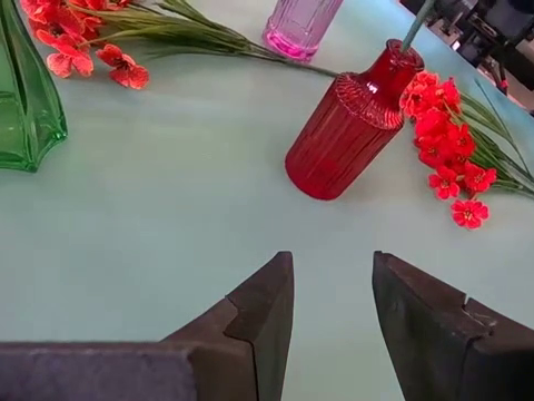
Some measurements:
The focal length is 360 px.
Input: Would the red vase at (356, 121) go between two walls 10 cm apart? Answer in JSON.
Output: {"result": true}
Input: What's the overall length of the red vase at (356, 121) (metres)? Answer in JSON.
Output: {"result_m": 0.128}
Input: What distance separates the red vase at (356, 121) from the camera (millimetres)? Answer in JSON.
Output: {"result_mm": 243}
